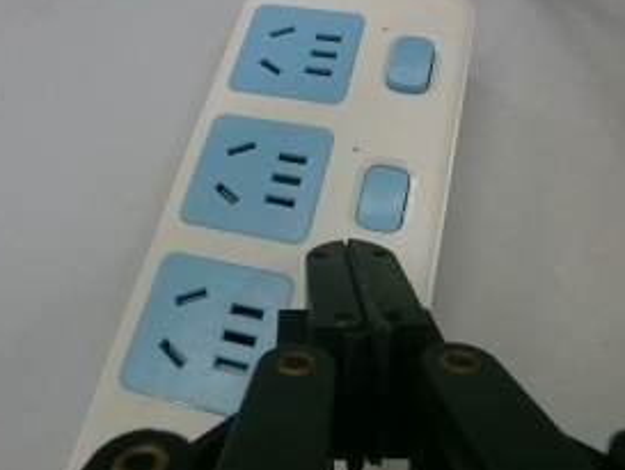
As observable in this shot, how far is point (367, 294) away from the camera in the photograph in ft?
0.278

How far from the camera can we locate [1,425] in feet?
0.459

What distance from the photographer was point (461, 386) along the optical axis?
6.6cm

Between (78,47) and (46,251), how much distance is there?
8.9 cm

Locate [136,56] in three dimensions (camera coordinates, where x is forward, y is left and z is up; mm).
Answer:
(194, 69, 69)

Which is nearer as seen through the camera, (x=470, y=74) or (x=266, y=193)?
(x=266, y=193)

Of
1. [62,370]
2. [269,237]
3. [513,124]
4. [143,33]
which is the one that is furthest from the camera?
[143,33]

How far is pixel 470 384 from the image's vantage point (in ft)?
0.217

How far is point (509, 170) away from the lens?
0.159 metres

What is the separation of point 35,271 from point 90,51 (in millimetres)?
93

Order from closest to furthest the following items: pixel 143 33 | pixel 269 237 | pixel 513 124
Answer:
1. pixel 269 237
2. pixel 513 124
3. pixel 143 33

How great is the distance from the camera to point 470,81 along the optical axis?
0.175 metres

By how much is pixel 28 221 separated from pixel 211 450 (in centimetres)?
13.8

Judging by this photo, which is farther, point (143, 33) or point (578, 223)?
point (143, 33)

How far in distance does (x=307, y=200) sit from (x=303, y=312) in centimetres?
4.5

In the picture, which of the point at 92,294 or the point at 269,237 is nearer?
the point at 269,237

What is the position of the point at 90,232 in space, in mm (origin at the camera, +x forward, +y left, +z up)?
(163, 73, 1)

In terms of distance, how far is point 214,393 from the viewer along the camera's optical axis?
11.0cm

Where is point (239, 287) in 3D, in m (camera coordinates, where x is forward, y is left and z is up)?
(0.119, 0.018, -0.013)

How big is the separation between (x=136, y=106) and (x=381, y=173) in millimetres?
104

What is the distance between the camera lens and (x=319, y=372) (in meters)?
0.069

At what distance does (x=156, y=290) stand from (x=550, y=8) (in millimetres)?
171

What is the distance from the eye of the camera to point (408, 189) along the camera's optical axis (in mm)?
128
